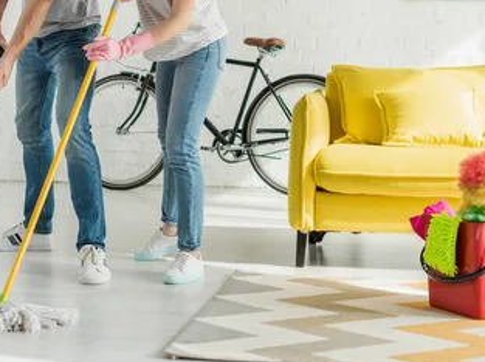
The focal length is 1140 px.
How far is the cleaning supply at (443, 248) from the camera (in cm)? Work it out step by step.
Endpoints: (443, 212), (440, 273)
Actual span ≈ 17.2 cm
Span in the image = √((443 - 440)² + (273 - 212)²) = 61 px
Distance from the camera = focal length × actual span / span in the image = 1140 × 17.2 / 61 = 321.4 cm
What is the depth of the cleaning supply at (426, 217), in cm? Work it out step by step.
Endpoints: (414, 232), (447, 203)
Actual span ≈ 13.2 cm
Span in the image = √((447 - 414)² + (232 - 203)²) = 44 px
Distance from the camera = focal length × actual span / span in the image = 1140 × 13.2 / 44 = 342.0 cm
